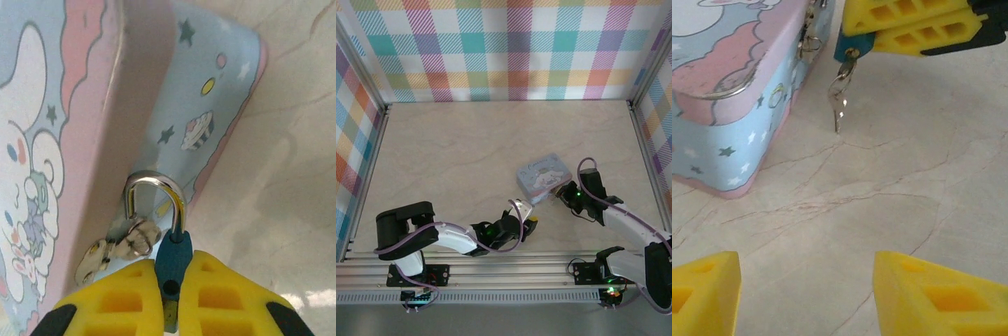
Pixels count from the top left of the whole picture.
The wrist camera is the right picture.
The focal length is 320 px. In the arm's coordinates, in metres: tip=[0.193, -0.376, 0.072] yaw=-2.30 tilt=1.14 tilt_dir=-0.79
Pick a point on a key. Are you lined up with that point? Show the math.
Key: at (838, 106)
Going straight down, the gripper lands at: (790, 312)
Gap right in the picture ≈ 0.027 m
Gap up in the picture ≈ 0.117 m
Picture right, in the arm's axes = (cos(yaw), sin(yaw)) = (cos(-2.30), sin(-2.30)) = (-0.666, -0.746)
Picture up, in the arm's axes = (-sin(yaw), cos(yaw)) = (0.746, -0.666)
Move = gap right × picture right + gap up × picture up = 0.027 × (-0.666, -0.746) + 0.117 × (0.746, -0.666) = (0.069, -0.098) m
New position = tip + move = (0.193, -0.376) + (0.069, -0.098) = (0.262, -0.474) m
Length of the move = √(0.069² + (-0.098)²) = 0.120 m
Lined up (within 0.02 m)? 0.120 ≥ 0.02, so no
